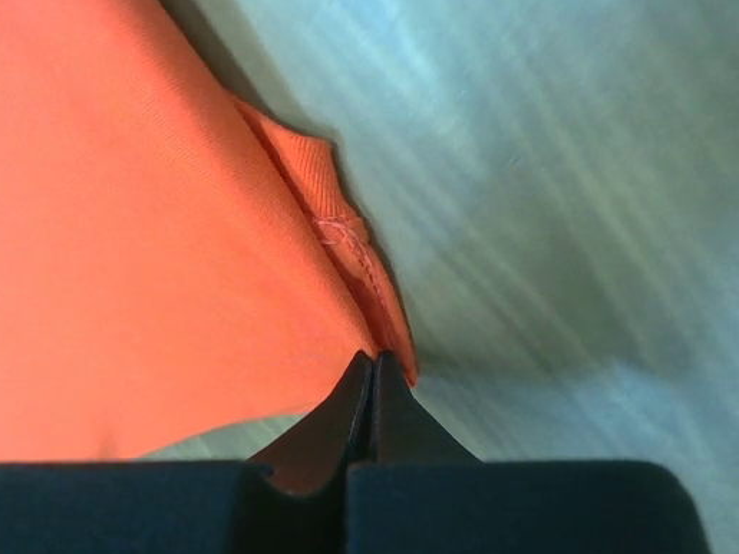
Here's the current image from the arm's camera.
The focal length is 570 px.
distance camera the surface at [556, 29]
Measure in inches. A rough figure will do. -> Its depth is about 4 inches.
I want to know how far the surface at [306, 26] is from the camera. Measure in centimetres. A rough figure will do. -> I'd estimate 12 centimetres.
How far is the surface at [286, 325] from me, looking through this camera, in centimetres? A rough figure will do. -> The depth is 16 centimetres.
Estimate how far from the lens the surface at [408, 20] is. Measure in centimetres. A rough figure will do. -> I'd estimate 11 centimetres.
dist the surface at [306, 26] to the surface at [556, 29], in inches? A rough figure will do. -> 2 inches
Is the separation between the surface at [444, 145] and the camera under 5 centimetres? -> Nope.
